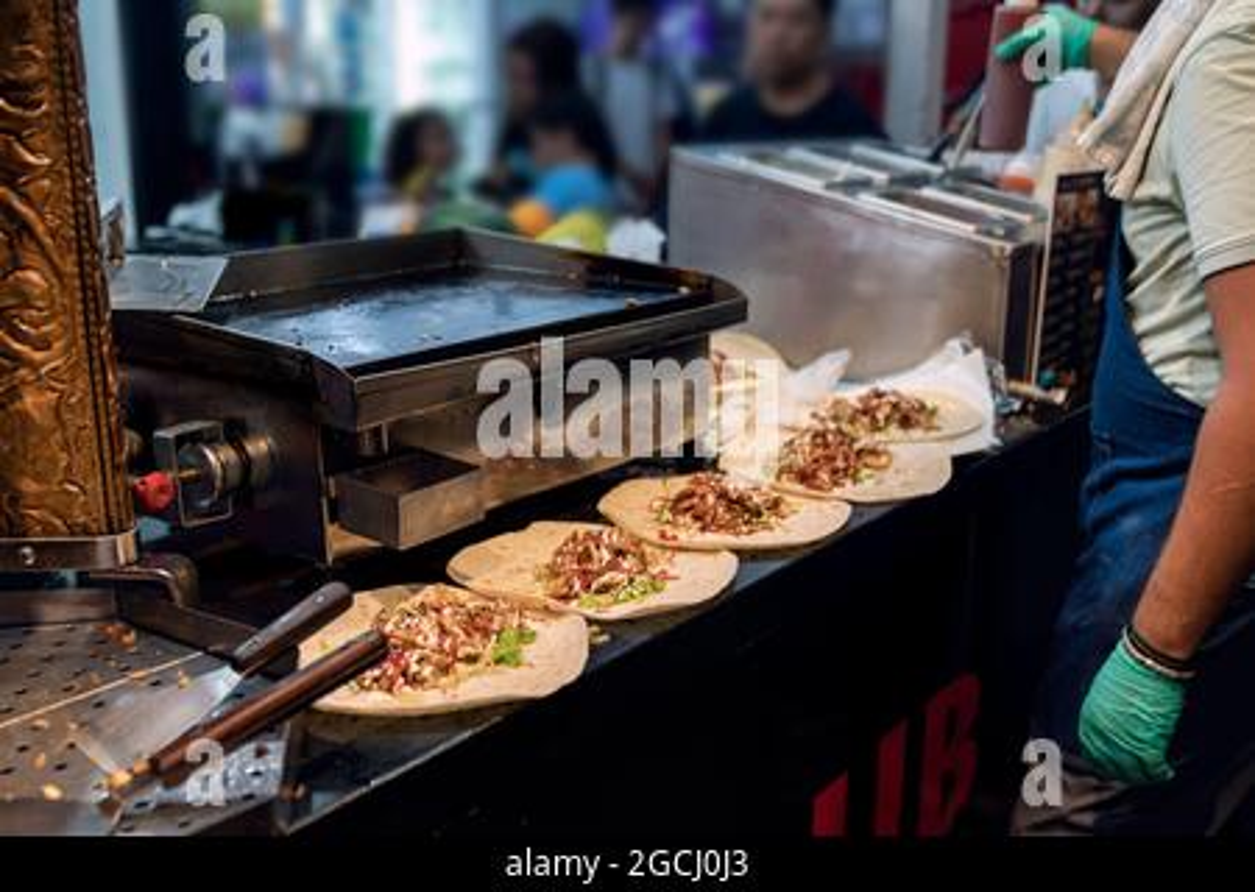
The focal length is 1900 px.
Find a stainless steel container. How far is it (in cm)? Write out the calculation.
Location: (860, 252)
Endpoints: (673, 204), (1036, 294)
Span in the image = sqrt((1036 - 673)**2 + (294 - 204)**2) = 374 px
Real span ~ 47.9 cm
Depth = focal length * real span / span in the image = 1900 * 47.9 / 374 = 243.3 cm
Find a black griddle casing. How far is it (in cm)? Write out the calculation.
Location: (394, 360)
Endpoints: (126, 411), (740, 294)
Span in the image = sqrt((740 - 126)**2 + (411 - 294)**2) = 625 px
Real span ~ 58.1 cm
Depth = focal length * real span / span in the image = 1900 * 58.1 / 625 = 176.6 cm
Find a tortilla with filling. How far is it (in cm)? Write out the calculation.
Location: (545, 542)
Endpoints: (450, 564), (729, 583)
Span in the image = sqrt((729 - 450)**2 + (583 - 564)**2) = 280 px
Real span ~ 26.6 cm
Depth = focal length * real span / span in the image = 1900 * 26.6 / 280 = 180.5 cm
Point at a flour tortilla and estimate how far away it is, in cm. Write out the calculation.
Location: (467, 692)
Endpoints: (302, 664), (587, 662)
Span in the image = sqrt((587 - 302)**2 + (664 - 662)**2) = 285 px
Real span ~ 24.1 cm
Depth = focal length * real span / span in the image = 1900 * 24.1 / 285 = 160.7 cm
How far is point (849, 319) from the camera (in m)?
2.448
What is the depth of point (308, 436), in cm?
166.3
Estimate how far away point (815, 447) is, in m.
2.102
